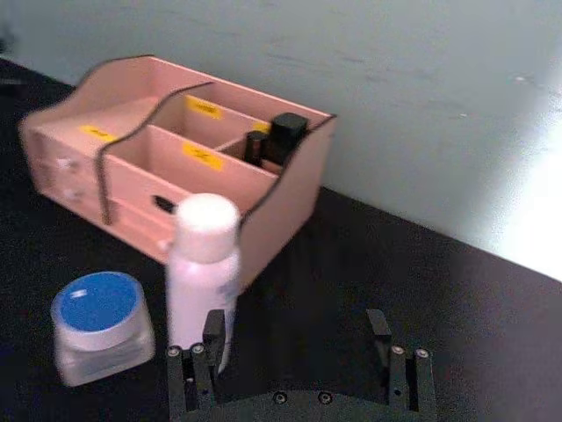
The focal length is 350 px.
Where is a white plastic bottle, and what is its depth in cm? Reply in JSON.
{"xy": [204, 258], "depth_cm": 19.2}
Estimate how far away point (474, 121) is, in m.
0.411
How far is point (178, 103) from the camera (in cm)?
39.2
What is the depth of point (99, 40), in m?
0.621
